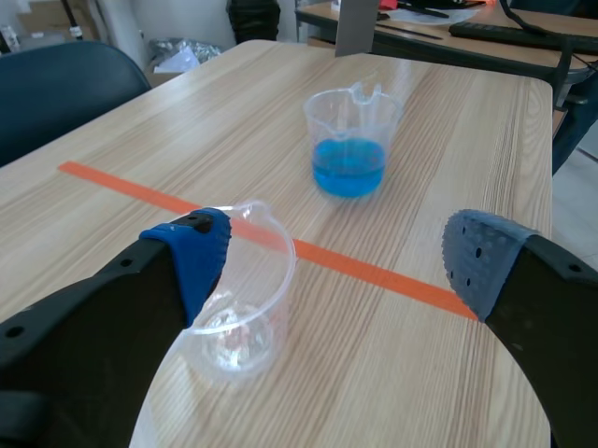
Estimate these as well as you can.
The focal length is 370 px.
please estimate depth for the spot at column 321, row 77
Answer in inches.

26.2 inches

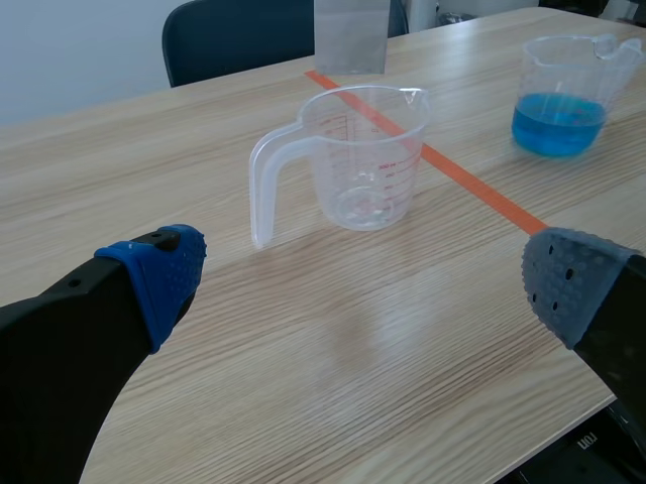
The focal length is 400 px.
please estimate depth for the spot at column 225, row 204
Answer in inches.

14.3 inches

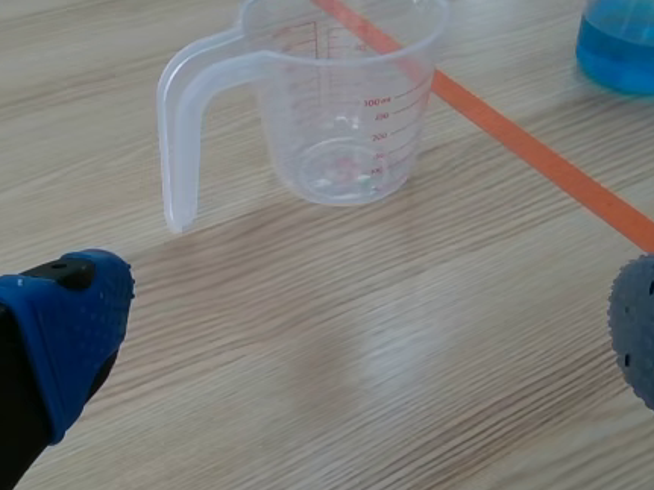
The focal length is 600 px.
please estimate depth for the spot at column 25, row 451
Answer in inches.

3.3 inches

